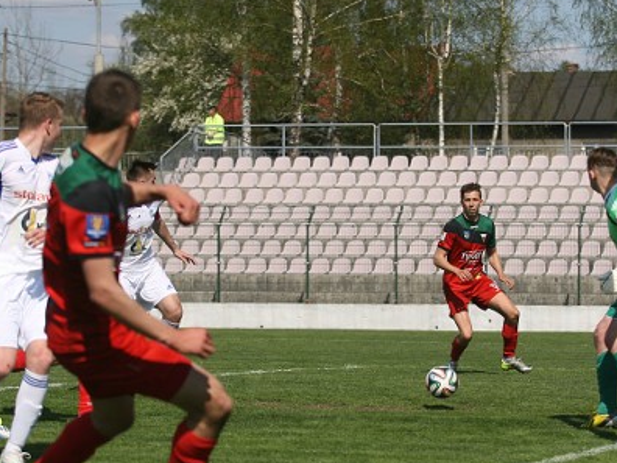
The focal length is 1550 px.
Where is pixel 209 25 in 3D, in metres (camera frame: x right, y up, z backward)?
(-2.82, 5.85, -44.13)

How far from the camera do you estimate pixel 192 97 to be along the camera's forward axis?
51857 millimetres

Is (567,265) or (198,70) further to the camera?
(198,70)

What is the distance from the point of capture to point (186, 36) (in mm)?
45071

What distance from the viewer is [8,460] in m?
8.29

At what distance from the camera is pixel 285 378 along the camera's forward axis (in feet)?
49.9

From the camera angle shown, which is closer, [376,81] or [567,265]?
[567,265]

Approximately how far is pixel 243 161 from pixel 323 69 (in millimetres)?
9916

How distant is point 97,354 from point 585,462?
3897 millimetres

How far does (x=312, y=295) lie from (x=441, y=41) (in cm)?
2092

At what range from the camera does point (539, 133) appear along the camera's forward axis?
41.6 m

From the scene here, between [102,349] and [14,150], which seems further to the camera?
[14,150]

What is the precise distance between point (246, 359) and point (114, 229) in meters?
12.5

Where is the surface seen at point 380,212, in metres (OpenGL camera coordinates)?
(1.43, 0.37, -30.77)

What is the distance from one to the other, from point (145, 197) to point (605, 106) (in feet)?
183

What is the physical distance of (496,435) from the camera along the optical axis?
10.3 m

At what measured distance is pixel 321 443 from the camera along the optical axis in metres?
9.78

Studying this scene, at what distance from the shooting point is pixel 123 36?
249 feet

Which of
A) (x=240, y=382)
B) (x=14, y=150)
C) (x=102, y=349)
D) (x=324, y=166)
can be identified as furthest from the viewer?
(x=324, y=166)

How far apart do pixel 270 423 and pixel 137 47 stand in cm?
6141

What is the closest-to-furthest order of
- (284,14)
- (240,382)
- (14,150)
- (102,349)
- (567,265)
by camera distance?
(102,349) < (14,150) < (240,382) < (567,265) < (284,14)

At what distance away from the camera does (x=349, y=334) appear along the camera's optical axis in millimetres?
25232

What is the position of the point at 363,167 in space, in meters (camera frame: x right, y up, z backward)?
(1.20, 1.39, -33.78)
